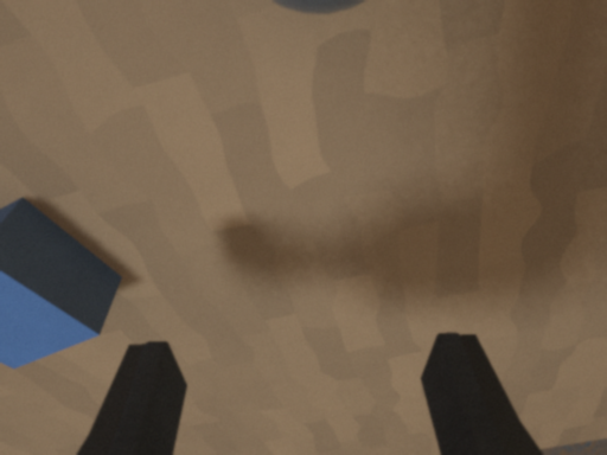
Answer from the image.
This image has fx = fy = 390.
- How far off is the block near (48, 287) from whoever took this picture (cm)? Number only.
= 13.2
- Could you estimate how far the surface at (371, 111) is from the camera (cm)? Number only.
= 12.4
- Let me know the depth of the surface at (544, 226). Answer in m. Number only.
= 0.162
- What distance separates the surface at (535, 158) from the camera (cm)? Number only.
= 13.9
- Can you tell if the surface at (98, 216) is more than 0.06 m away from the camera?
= yes
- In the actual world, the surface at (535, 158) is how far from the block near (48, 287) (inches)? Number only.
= 7.0
